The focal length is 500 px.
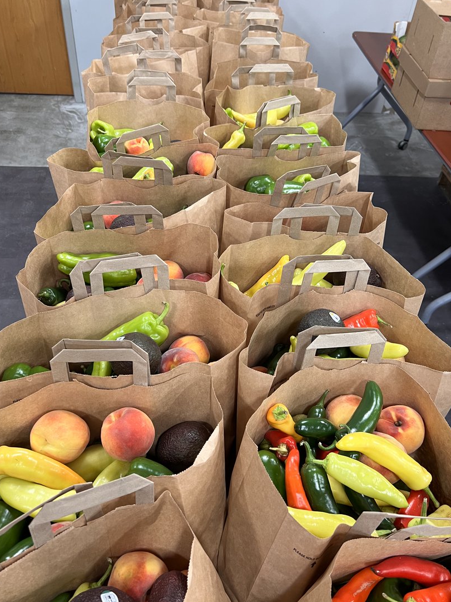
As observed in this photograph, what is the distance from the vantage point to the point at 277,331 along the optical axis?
113 centimetres

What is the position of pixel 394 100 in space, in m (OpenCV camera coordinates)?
(0.98, -1.16, 2.90)

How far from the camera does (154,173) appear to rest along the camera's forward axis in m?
1.46

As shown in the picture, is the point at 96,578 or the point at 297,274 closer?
the point at 96,578

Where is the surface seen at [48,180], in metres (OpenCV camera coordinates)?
(-1.15, -0.78, 3.24)

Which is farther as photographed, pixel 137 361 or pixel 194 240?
pixel 194 240

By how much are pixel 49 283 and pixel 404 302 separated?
2.81 feet

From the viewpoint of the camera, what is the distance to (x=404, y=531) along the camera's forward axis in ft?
2.26

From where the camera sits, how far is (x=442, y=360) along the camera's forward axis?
40.3 inches

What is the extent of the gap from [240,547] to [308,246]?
72 centimetres

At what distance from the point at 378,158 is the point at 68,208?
2.96 meters

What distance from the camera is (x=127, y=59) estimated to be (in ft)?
6.37

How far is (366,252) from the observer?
51.6 inches

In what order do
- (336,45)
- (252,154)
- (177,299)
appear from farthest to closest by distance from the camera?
1. (336,45)
2. (252,154)
3. (177,299)

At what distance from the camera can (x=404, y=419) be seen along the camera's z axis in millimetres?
931

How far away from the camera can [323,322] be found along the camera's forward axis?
1054 millimetres

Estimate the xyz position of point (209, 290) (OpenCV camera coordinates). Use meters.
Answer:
(-0.04, -0.02, 1.12)

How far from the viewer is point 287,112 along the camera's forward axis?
6.23ft

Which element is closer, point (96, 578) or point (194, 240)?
point (96, 578)

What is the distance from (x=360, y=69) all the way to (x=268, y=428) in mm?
3999

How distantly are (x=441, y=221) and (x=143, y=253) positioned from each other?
2.46 metres

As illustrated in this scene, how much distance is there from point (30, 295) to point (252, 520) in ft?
2.10

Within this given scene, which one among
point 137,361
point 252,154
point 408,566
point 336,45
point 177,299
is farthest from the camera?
point 336,45
